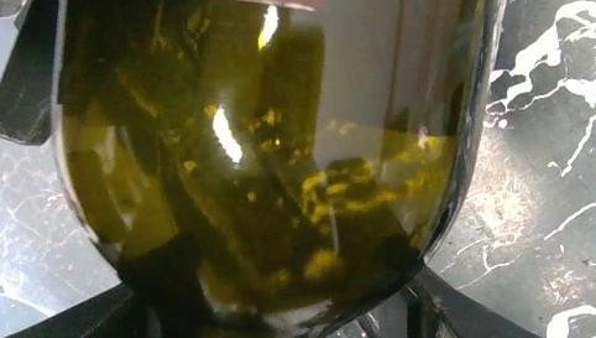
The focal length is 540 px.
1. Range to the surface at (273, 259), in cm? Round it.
8 cm.
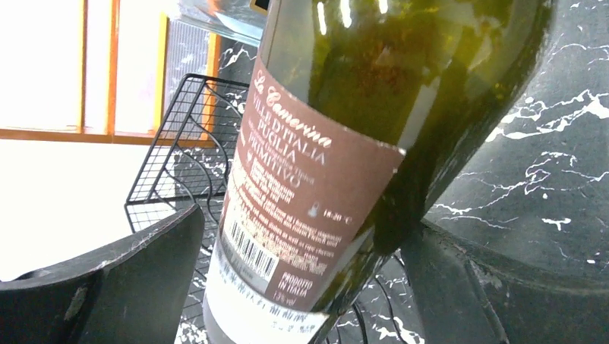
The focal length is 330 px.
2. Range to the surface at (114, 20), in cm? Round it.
38 cm.
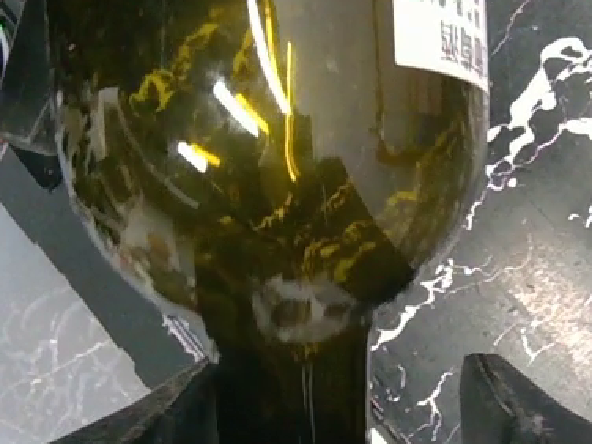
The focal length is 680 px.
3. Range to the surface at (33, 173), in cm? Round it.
53 cm.
